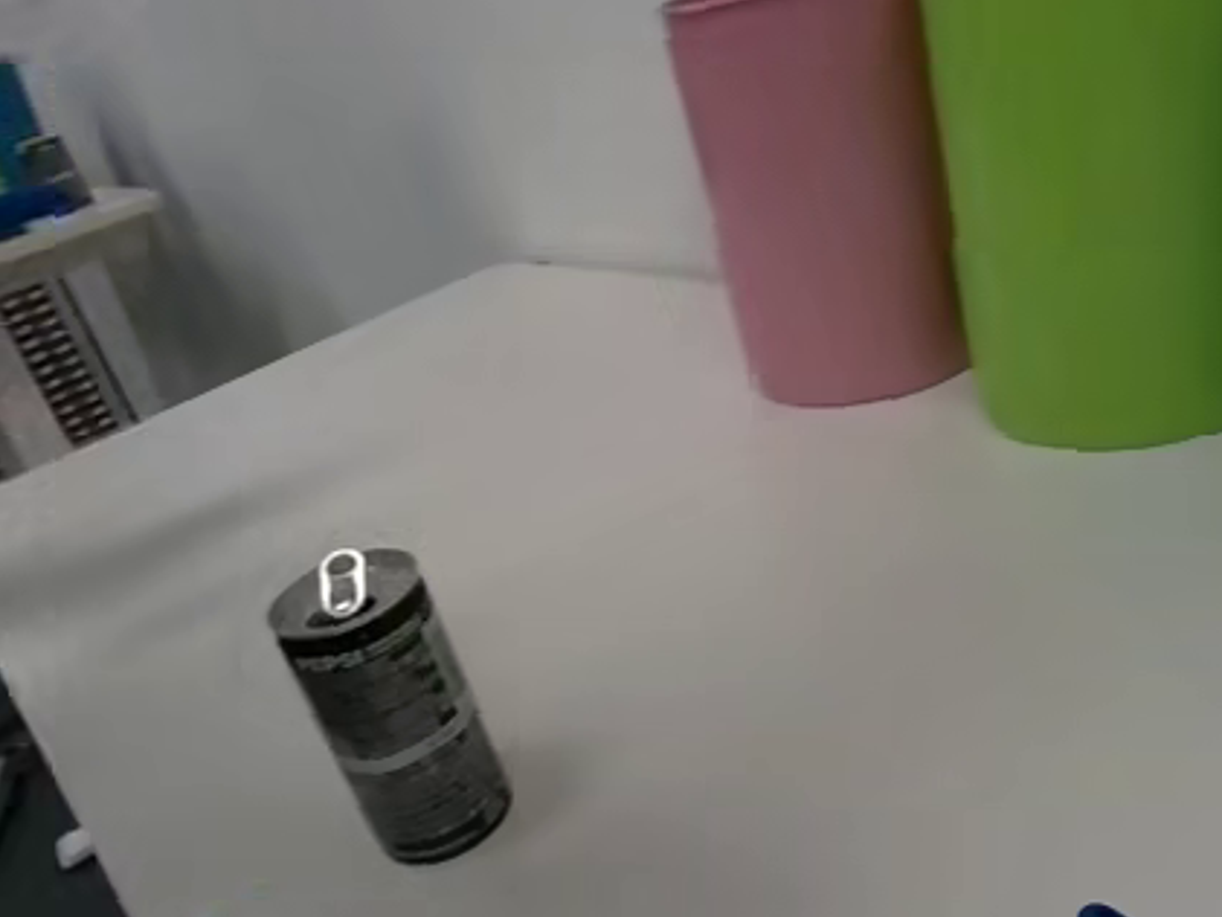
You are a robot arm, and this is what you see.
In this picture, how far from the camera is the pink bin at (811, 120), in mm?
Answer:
580 mm
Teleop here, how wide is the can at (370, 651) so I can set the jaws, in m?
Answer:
0.049 m
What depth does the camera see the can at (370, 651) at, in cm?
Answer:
36.1 cm
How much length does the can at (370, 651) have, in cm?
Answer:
11.2 cm
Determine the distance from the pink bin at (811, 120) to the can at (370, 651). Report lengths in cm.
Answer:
38.5 cm
